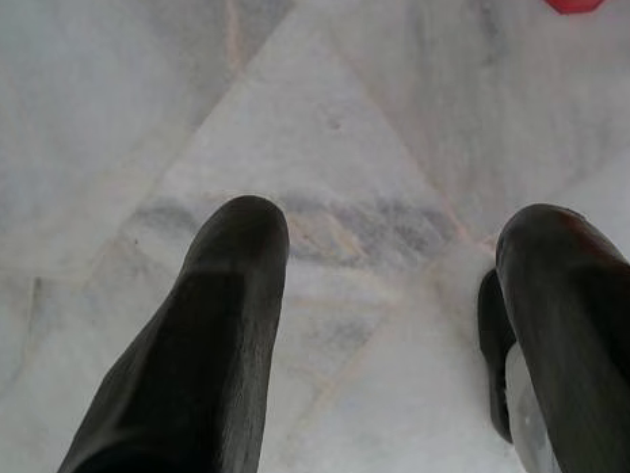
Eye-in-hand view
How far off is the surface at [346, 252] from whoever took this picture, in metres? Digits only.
0.650
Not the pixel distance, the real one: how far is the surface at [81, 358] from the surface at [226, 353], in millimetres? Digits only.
734
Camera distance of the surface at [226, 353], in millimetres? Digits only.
65
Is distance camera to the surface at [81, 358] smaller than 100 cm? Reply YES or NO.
YES
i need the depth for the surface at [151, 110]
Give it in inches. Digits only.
27.4
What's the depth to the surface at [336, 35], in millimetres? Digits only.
650
